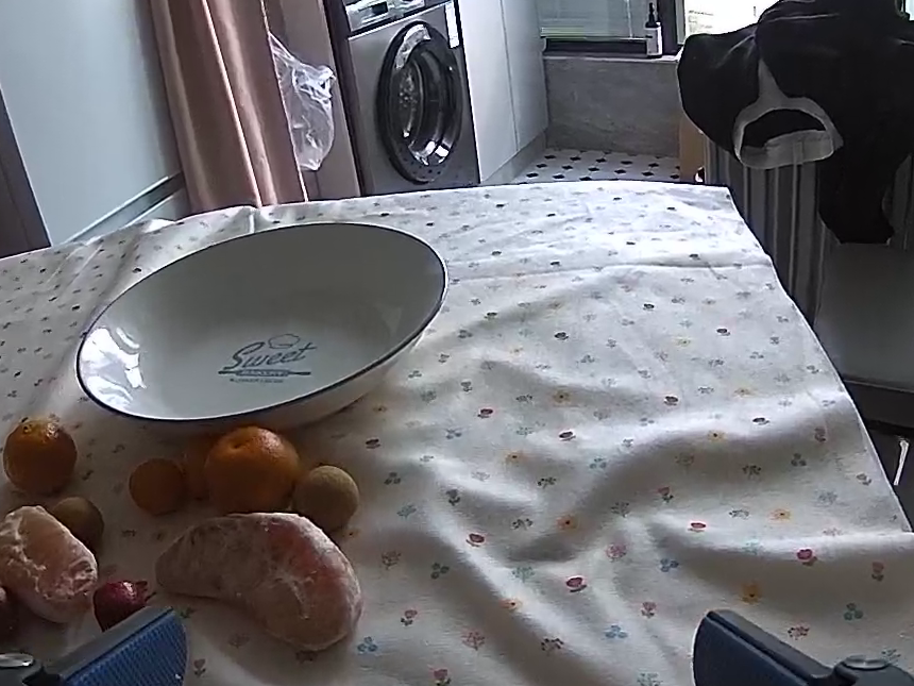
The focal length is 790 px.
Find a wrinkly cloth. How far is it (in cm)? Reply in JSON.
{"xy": [616, 444], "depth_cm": 34.5}
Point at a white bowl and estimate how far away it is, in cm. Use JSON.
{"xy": [274, 329], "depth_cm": 46.6}
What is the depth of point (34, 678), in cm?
8.5
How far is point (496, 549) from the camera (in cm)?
30.8
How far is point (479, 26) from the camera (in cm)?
224.2
